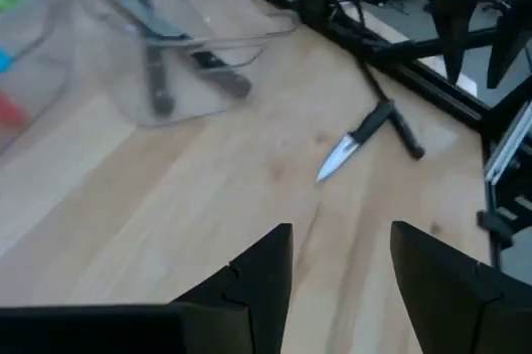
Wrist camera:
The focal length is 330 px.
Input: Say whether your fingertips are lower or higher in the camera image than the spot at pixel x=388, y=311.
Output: In the camera image, the fingertips appear higher than the spot at pixel x=388, y=311.
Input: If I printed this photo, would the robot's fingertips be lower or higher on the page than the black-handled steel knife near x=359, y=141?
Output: The robot's fingertips are lower in the photo.
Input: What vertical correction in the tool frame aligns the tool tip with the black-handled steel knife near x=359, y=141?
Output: Shift 44 millimetres down.
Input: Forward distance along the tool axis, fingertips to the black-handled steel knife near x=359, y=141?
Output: Roughly 308 millimetres ahead of the tips.
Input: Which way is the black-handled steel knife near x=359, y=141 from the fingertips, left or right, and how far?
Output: Roughly 52 millimetres to the right.
